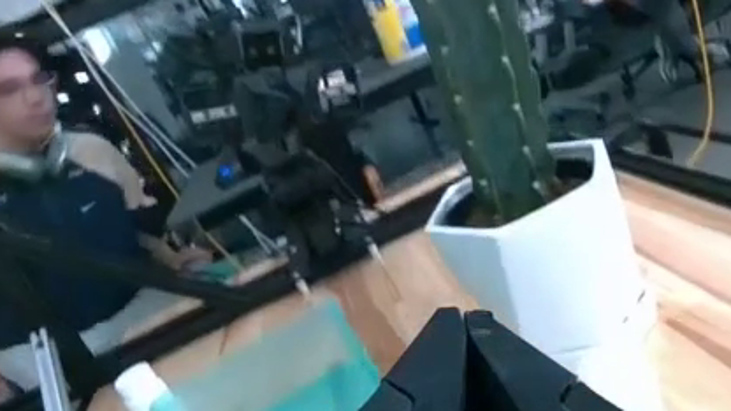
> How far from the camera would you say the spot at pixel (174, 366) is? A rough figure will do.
74 cm
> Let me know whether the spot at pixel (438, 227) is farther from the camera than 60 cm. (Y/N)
N
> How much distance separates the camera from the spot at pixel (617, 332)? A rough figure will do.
39 cm
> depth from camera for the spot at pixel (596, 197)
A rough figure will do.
35 cm
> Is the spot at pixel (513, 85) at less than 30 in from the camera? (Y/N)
Y
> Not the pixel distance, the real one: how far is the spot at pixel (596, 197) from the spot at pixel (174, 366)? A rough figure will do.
59 cm
